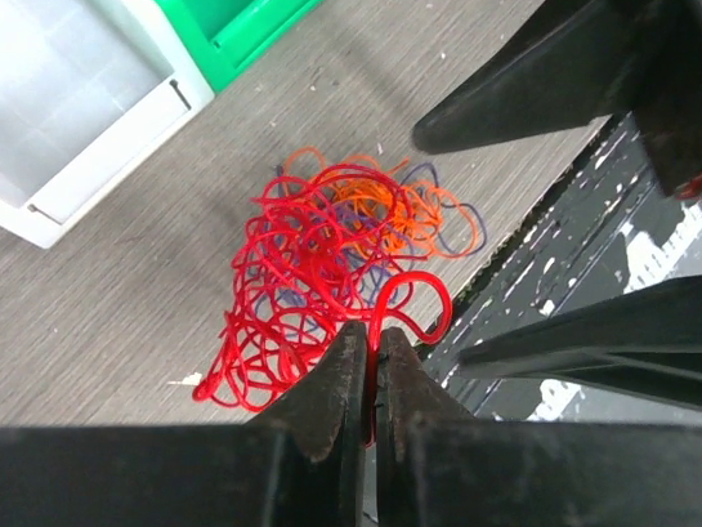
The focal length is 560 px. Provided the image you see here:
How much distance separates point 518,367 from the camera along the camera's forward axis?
0.485 ft

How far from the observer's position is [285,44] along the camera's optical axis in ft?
1.129

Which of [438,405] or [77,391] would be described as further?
[77,391]

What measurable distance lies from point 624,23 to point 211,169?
0.814 ft

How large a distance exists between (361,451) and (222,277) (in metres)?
0.268

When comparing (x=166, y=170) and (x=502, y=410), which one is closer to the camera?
(x=166, y=170)

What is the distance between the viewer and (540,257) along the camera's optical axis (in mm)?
419

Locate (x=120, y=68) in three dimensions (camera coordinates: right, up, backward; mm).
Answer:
(-129, 109, -316)

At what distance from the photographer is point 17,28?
11.78 inches

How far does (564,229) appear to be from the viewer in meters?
0.424

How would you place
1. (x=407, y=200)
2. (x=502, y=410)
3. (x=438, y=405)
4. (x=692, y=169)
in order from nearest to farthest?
(x=438, y=405), (x=692, y=169), (x=407, y=200), (x=502, y=410)

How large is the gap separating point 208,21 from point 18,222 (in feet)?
0.499

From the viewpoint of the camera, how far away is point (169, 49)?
0.876 feet

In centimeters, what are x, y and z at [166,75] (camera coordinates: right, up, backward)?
(-9.8, 10.1, -30.2)

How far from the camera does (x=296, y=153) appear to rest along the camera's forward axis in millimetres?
354

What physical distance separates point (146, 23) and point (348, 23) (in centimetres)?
14.4

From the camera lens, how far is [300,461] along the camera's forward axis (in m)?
0.044

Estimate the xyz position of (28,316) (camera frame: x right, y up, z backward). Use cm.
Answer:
(-18.0, -3.0, -31.9)

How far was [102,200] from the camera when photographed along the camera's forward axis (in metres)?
0.324

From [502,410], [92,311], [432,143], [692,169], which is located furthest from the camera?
[502,410]

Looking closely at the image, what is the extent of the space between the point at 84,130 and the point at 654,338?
0.304 meters

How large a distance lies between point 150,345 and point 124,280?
0.043m
